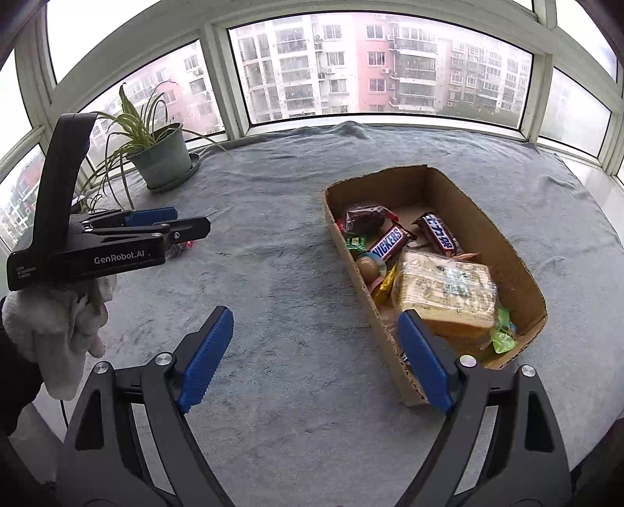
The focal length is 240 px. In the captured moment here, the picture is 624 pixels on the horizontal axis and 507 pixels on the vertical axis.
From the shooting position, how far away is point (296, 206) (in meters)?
0.367

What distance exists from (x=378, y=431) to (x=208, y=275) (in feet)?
0.900

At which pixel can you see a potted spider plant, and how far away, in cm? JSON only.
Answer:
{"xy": [160, 156], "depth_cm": 40.7}

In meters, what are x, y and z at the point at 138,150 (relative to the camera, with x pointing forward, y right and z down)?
(0.397, -0.387, -0.213)

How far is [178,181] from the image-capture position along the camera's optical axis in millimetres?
463

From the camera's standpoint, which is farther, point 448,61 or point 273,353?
point 448,61

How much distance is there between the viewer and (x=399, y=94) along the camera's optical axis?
498 mm

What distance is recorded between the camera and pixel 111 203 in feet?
1.624

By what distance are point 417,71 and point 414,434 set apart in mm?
694

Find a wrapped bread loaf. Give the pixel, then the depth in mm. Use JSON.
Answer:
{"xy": [449, 293], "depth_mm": 198}

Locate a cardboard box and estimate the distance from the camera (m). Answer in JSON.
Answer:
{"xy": [519, 269], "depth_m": 0.186}

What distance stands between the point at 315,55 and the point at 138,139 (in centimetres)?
44.5

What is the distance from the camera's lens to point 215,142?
556 mm

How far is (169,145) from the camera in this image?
0.412 meters

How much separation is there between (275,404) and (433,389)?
6.96 inches

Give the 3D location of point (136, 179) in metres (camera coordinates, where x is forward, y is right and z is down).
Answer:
(0.553, -0.526, -0.199)

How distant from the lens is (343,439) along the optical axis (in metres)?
0.163

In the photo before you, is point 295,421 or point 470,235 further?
point 470,235

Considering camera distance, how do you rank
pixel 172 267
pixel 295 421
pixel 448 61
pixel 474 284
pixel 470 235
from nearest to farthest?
pixel 295 421 → pixel 474 284 → pixel 470 235 → pixel 172 267 → pixel 448 61

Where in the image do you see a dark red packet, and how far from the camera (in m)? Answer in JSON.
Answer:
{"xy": [367, 217], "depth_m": 0.286}

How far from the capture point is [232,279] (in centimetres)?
29.2
